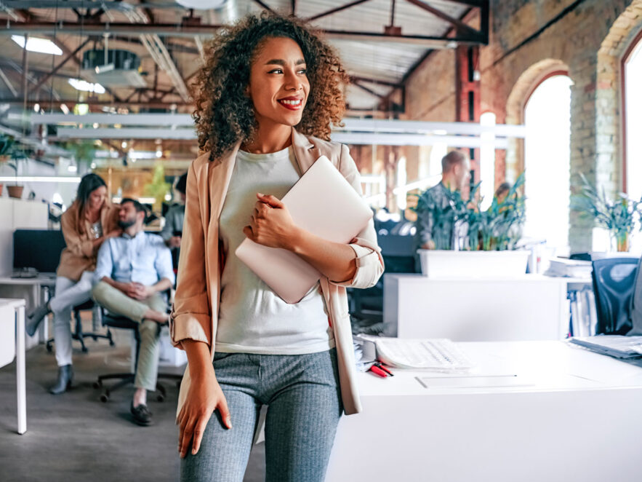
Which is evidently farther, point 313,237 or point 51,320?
point 51,320

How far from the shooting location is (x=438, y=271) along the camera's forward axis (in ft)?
9.74

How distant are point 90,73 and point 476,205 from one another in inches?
266

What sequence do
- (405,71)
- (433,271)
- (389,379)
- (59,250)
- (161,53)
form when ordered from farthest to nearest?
1. (405,71)
2. (161,53)
3. (59,250)
4. (433,271)
5. (389,379)

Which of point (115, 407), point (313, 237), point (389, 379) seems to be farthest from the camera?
point (115, 407)

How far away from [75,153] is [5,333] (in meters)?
13.5

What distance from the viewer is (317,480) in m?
1.01

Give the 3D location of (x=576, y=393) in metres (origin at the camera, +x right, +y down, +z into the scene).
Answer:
(0.62, 0.37, 1.38)

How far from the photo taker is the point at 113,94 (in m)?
14.2

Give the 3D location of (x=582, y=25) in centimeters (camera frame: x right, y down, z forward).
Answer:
(280, -232, 614)

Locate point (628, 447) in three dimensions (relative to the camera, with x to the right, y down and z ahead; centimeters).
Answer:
(76, 51, 141)

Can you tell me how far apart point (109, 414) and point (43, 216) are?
292 cm

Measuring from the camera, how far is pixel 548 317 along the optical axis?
2.96 metres

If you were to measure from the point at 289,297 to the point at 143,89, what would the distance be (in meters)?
14.5

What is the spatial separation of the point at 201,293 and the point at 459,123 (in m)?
6.98

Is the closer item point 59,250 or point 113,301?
point 113,301

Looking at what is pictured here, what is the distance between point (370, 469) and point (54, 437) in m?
2.37

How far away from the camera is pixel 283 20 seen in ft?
3.79

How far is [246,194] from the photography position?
43.5 inches

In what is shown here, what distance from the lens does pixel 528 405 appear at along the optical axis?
136cm

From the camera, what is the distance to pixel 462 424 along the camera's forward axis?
133 cm

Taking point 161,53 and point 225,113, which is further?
point 161,53

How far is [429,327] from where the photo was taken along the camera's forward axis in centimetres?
289
